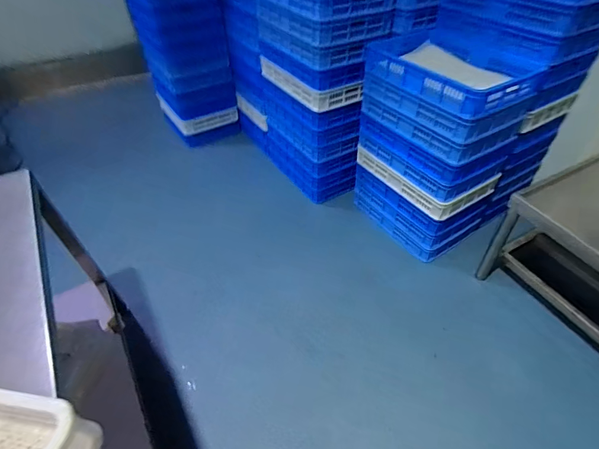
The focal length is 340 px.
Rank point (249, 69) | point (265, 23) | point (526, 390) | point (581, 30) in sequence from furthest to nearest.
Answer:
point (249, 69)
point (265, 23)
point (526, 390)
point (581, 30)

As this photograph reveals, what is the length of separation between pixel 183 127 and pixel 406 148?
1.53 metres

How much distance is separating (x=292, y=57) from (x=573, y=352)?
1.71 m

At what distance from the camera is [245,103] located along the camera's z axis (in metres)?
2.22

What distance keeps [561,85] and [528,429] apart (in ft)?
4.37

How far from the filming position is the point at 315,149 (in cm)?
173.3

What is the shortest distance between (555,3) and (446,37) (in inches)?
16.27

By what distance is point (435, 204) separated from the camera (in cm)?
139.8

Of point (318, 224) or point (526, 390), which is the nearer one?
point (526, 390)

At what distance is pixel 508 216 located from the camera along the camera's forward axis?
4.212 ft

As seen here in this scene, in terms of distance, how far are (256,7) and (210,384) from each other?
169.7 cm

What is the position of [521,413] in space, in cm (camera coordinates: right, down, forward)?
(84.9, 72.3, 125.6)

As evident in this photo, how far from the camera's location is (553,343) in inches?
52.00

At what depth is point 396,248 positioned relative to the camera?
1686 millimetres

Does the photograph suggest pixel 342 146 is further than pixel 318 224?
No

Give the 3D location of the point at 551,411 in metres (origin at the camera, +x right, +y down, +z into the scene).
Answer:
(0.956, 0.708, 1.234)

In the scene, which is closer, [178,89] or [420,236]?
[420,236]

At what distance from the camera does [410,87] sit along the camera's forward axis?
130.7 centimetres

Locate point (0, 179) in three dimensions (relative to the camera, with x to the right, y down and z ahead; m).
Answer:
(-0.794, -0.120, 0.972)

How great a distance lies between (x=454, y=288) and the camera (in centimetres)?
148.2

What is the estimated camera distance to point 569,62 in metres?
1.23

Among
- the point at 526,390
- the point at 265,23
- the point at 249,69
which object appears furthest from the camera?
the point at 249,69

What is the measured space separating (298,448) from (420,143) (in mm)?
1207
